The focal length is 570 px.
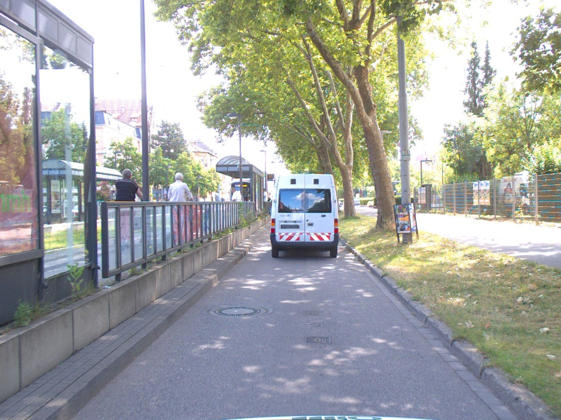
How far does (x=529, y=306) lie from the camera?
742cm

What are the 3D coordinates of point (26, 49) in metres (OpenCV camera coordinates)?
(-2.14, -1.29, 4.86)

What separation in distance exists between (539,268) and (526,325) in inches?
173

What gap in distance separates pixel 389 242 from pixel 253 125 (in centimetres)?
2655

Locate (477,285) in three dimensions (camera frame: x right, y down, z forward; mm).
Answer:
(3301, 1216, 9378)

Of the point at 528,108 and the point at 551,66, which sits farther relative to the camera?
the point at 528,108

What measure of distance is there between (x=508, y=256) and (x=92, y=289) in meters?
9.19

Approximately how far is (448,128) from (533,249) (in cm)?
2953

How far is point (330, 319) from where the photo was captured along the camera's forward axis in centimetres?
758

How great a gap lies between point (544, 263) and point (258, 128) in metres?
43.2

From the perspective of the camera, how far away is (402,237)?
19201mm

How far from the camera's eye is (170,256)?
9.74 meters

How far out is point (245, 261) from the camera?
14981mm

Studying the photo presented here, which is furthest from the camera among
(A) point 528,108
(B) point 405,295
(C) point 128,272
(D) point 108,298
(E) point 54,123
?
(E) point 54,123

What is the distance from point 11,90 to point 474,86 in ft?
152

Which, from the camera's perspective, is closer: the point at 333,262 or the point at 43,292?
the point at 43,292

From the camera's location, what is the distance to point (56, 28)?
18.0 feet

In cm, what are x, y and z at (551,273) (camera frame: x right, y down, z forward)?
(470, 105, 965)

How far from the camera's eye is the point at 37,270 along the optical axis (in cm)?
508

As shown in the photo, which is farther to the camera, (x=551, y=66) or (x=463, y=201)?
(x=463, y=201)

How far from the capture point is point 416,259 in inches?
533

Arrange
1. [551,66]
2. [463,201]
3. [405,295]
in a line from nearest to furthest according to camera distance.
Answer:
[405,295]
[551,66]
[463,201]

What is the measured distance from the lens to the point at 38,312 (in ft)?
15.8
